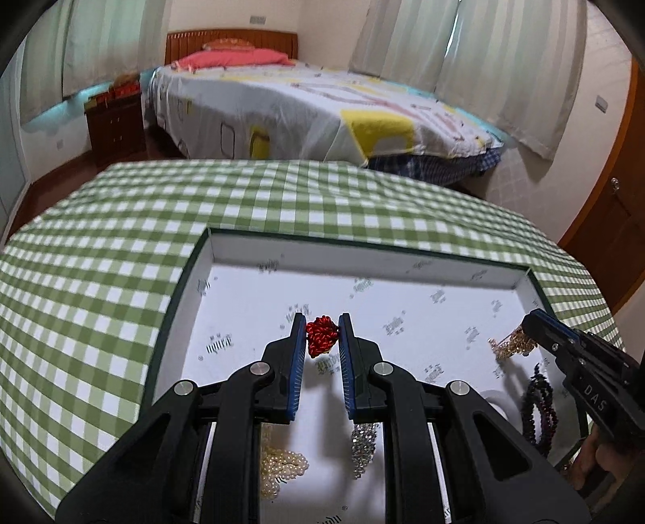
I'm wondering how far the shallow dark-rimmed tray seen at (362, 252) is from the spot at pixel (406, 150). about 16.2 in
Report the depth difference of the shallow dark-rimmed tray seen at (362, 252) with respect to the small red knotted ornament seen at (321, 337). about 2.9 in
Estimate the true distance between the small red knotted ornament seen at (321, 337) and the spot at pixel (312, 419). about 2.2 in
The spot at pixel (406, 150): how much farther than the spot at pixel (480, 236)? about 8.2 in
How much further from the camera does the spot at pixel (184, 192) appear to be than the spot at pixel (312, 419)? about 4.7 in
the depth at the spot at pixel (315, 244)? about 7.3 in
